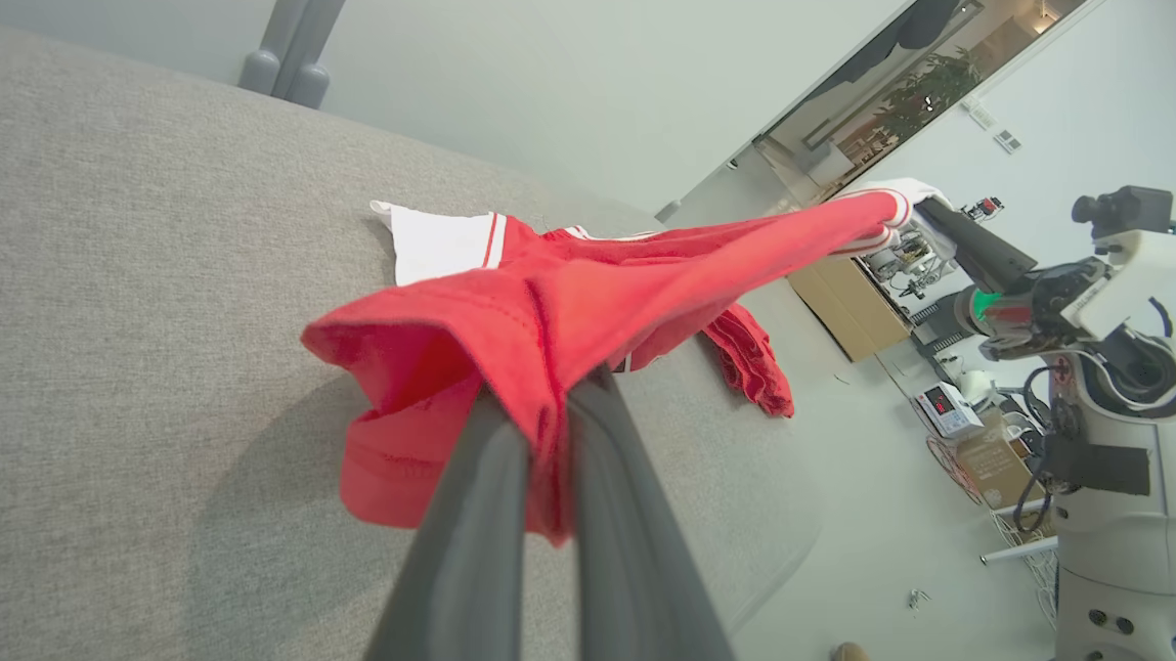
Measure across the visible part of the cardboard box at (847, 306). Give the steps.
Real size ≈ 28.2 cm
Endpoints: (825, 325), (874, 285)
Size in pixels = √((874 − 825)² + (325 − 285)²) = 63 px
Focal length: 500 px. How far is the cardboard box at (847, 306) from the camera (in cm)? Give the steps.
Depth = focal length × real size / size in pixels = 500 × 28.2 / 63 = 223.8 cm
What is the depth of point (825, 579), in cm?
131.9
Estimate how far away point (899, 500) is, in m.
1.886
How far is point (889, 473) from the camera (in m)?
1.978
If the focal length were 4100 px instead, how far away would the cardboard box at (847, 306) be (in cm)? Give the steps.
Depth = focal length × real size / size in pixels = 4100 × 28.2 / 63 = 1835.2 cm
